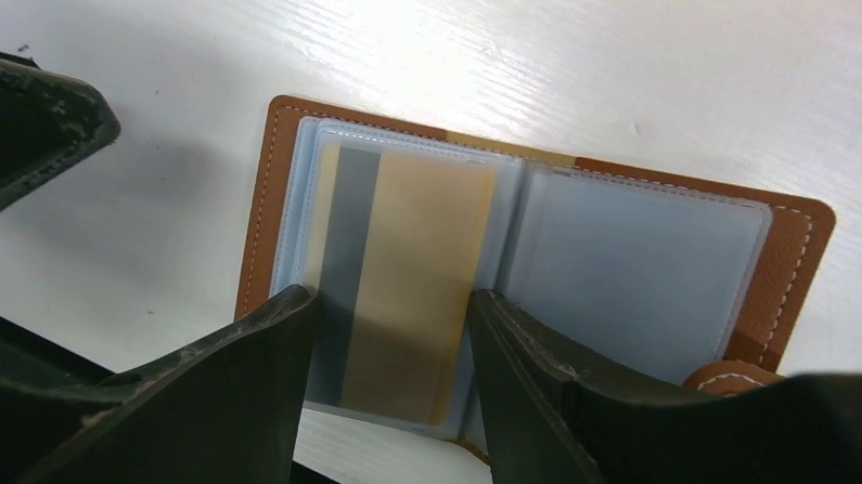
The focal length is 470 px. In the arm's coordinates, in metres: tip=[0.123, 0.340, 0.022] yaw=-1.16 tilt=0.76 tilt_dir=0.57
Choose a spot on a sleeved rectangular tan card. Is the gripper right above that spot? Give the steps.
Sleeved rectangular tan card: at (799, 223)
Spot straight below the gripper: (391, 297)
Error right in the picture ≈ 0.122 m
Error up in the picture ≈ 0.025 m
Picture right, in the arm's axes = (cos(yaw), sin(yaw)) = (cos(-1.16), sin(-1.16)) = (0.399, -0.917)
Picture up, in the arm's axes = (-sin(yaw), cos(yaw)) = (0.917, 0.399)
Move = error right × picture right + error up × picture up = 0.122 × (0.399, -0.917) + 0.025 × (0.917, 0.399) = (0.072, -0.102) m
Goal = tip + move = (0.123, 0.340) + (0.072, -0.102) = (0.195, 0.238) m
Length of the move = √(0.072² + (-0.102)²) = 0.125 m
Lined up (within 0.02 m)? 0.125 ≥ 0.02, so no
